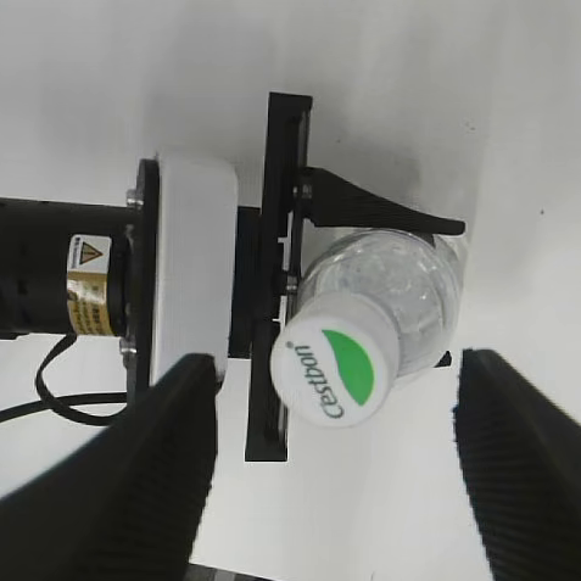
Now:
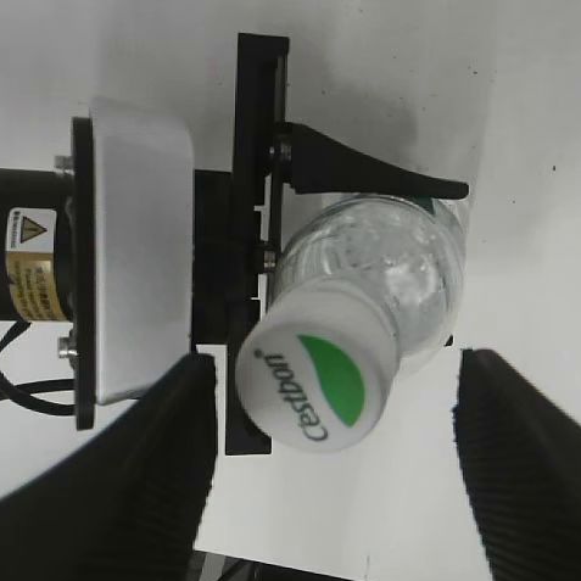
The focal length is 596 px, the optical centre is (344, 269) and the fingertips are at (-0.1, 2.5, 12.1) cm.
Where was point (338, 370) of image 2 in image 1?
[353, 358]
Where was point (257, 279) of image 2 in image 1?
[280, 300]
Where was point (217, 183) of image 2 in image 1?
[249, 217]
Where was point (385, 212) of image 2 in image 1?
[393, 243]
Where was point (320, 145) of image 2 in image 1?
[337, 186]
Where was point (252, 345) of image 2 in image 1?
[285, 338]
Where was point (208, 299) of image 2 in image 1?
[240, 314]
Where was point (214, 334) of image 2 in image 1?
[240, 349]
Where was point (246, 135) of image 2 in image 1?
[274, 177]
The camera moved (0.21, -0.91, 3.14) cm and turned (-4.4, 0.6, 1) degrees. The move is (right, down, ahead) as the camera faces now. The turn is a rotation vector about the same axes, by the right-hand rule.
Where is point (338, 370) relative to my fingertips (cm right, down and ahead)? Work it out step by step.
Same point in image 1: (353, 358)
Lens distortion: small
With the camera's turn undone = (353, 358) rotated by (4.4, -0.6, -1) degrees = (348, 312)
Disparity in y = 312 - 370 = -58 px
Pixels from centre = 312 - 269 = 43 px
Depth = (focal length × move down - pixels from centre × move ahead) / disparity = (596 × (-0.91) - 43 × 3.14) / (-58) = (-542.36 - 135.02) / (-58) = -677.38 / (-58) = 11.7 cm
Right of the camera = (x - centre x) × depth / focal length = (338 - 344) × 11.7 / 596 = -0.1 cm
Down from the camera = (y - centre y) × depth / focal length = (370 - 269) × 11.7 / 596 = 2.0 cm
From the fingertips = (right, down, depth) - fingertips = (-0.1, 2.0, 11.7) - (-0.1, 2.5, 12.1) = (0.0, -0.5, -0.4) cm
Between the fingers? yes
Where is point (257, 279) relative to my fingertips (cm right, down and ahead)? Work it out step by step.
Same point in image 1: (280, 300)
Lens distortion: small
With the camera's turn undone = (280, 300) rotated by (4.4, -0.6, -1) degrees = (274, 255)
Disparity in y = 255 - 279 = -24 px
Pixels from centre = 255 - 269 = -14 px
Depth = (focal length × move down - pixels from centre × move ahead) / disparity = (596 × (-0.91) - (-14) × 3.14) / (-24) = (-542.36 - (-43.96)) / (-24) = -498.4 / (-24) = 20.8 cm
Right of the camera = (x - centre x) × depth / focal length = (257 - 344) × 20.8 / 596 = -3.0 cm
Down from the camera = (y - centre y) × depth / focal length = (279 - 269) × 20.8 / 596 = 0.3 cm
From the fingertips = (right, down, depth) - fingertips = (-3.0, 0.3, 20.8) - (-0.1, 2.5, 12.1) = (-2.9, -2.2, 8.7) cm
Between the fingers? no
